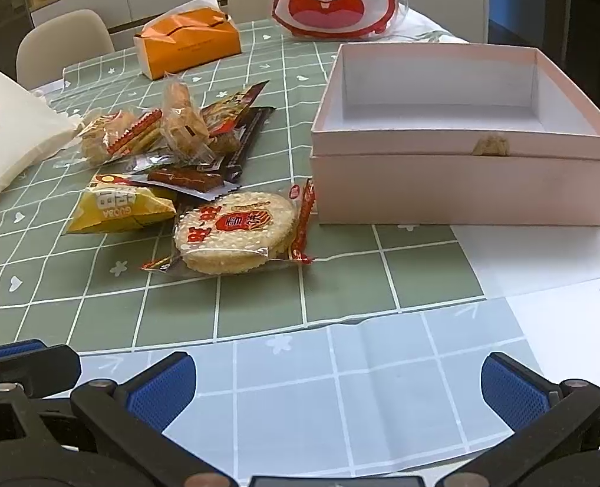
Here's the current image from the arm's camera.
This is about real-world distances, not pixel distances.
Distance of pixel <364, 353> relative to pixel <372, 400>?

0.027 m

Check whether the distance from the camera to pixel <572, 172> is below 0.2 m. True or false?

False

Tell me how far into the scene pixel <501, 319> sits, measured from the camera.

0.215 m

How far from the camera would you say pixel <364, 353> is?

0.214 m

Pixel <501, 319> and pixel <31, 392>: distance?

0.223 m

